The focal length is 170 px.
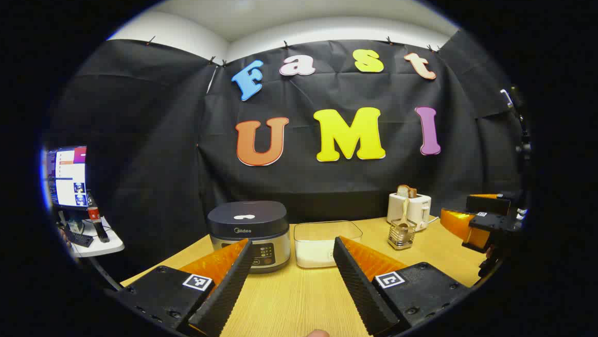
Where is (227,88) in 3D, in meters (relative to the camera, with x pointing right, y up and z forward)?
(-0.479, 0.621, 0.909)

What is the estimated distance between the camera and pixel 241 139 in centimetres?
84.4

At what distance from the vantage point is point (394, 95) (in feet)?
2.164

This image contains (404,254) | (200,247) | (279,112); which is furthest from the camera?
(279,112)

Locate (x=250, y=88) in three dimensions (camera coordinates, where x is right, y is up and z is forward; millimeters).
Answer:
(-298, 562, 871)

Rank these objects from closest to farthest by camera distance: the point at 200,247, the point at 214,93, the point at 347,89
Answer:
the point at 200,247 → the point at 347,89 → the point at 214,93

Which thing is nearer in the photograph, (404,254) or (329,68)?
(404,254)

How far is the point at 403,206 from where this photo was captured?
0.474 metres

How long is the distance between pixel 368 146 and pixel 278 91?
0.594 metres

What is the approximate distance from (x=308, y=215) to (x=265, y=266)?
492 mm

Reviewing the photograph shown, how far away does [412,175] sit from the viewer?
648 millimetres

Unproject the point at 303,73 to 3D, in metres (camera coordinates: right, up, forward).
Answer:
(0.028, 0.612, 0.788)

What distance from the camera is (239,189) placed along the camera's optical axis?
82.6 cm

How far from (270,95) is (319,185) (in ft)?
2.071

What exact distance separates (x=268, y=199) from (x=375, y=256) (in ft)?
2.446

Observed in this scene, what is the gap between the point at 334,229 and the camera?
65.9 cm

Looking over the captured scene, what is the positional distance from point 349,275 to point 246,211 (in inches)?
14.40

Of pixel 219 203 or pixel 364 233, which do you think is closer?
pixel 364 233

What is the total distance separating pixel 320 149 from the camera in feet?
2.523

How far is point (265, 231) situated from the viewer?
0.322 metres

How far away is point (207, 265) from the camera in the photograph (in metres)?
0.084

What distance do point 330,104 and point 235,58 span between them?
36.44 inches

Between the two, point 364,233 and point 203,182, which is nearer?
point 364,233
